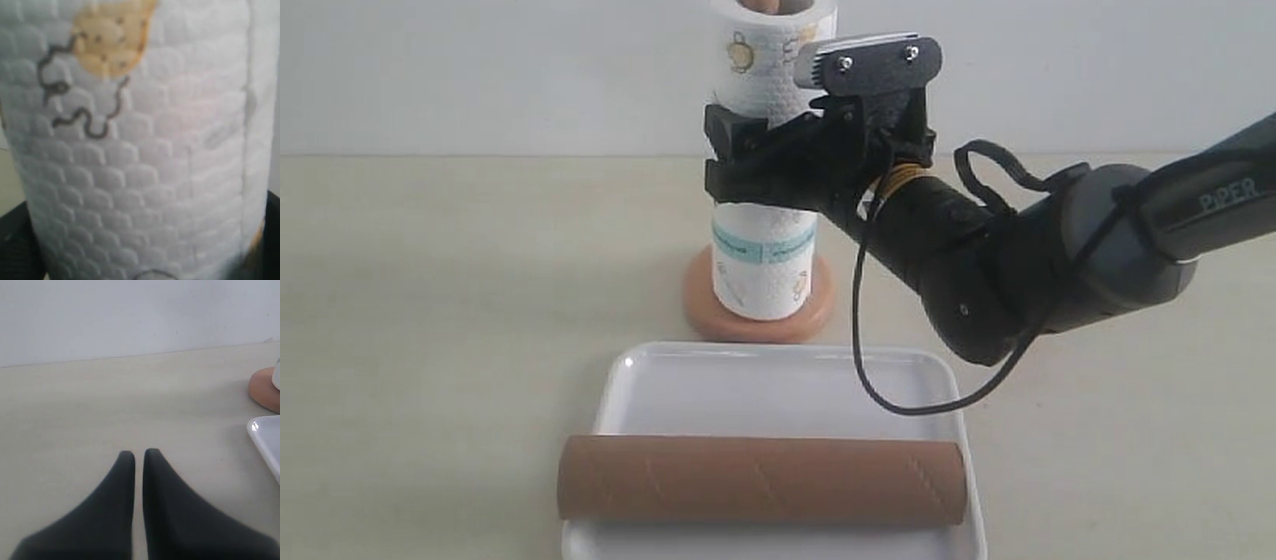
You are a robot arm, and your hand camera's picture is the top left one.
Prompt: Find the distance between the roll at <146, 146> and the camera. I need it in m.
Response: Around 0.059 meters

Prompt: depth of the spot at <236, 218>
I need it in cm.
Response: Around 7.2 centimeters

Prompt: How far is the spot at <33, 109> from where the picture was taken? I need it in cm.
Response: Around 6.1 centimeters

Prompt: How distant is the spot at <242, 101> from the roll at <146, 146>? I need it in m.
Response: Around 0.023 meters

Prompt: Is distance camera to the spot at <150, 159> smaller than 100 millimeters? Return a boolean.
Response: True

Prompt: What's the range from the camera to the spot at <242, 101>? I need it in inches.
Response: Around 2.4 inches

